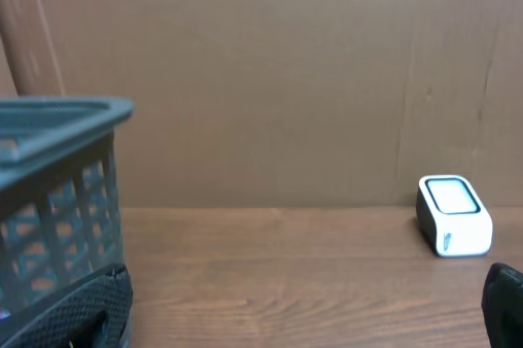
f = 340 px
In which lateral direction, left or right, does the grey plastic basket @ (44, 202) sit relative to the gripper?
1. left
2. right
Answer: 1. left
How far to go forward till I'm level with the grey plastic basket?
1. 104 millimeters
2. 198 millimeters
Answer: 1. 104 millimeters
